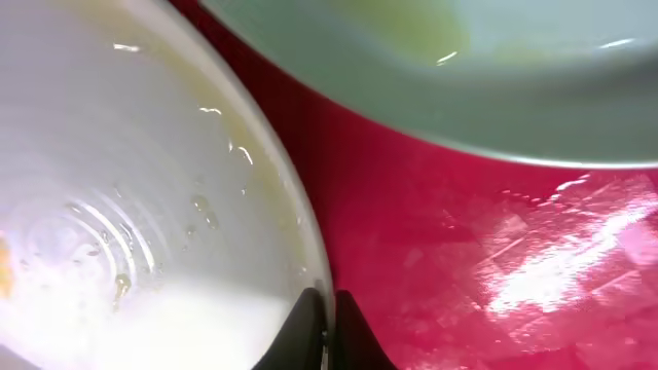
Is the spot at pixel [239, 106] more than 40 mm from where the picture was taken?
Yes.
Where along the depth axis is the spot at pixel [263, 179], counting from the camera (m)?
Approximately 0.089 m.
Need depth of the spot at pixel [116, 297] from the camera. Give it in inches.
Approximately 4.3 in.
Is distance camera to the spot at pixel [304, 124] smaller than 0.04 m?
No.
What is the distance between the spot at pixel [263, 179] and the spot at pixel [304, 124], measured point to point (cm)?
Approximately 1.8 cm.
